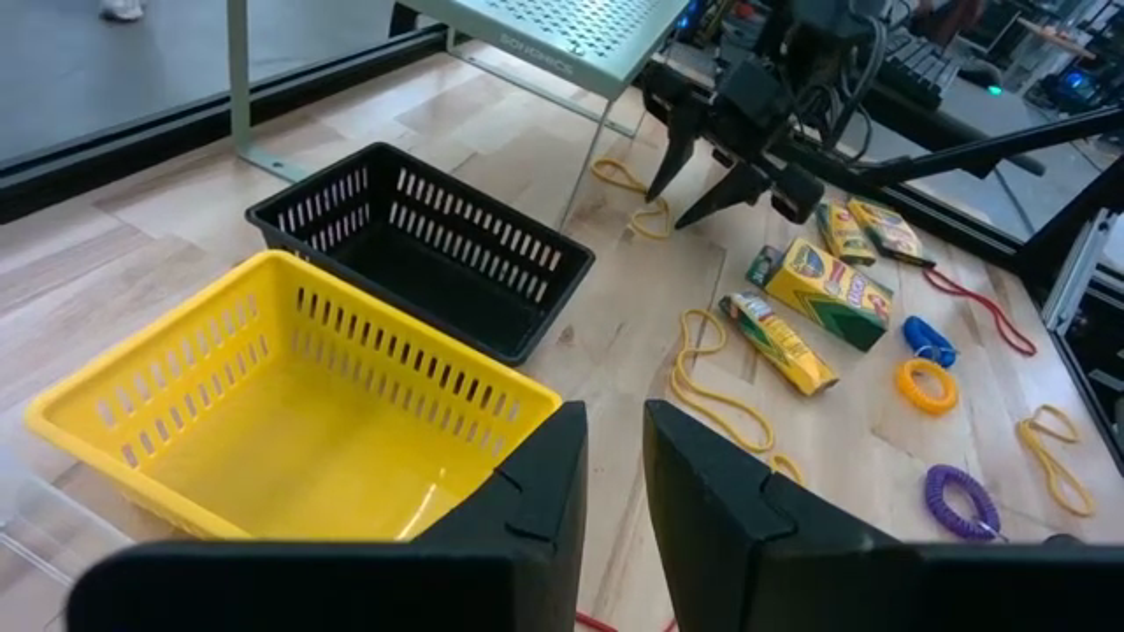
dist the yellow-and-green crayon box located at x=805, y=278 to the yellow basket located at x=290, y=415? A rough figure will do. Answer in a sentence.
The distance separating the yellow-and-green crayon box located at x=805, y=278 and the yellow basket located at x=290, y=415 is roughly 388 millimetres.
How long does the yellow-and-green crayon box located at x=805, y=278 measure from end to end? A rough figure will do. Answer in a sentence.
Based on the photo, the length of the yellow-and-green crayon box located at x=805, y=278 is estimated at 122 millimetres.
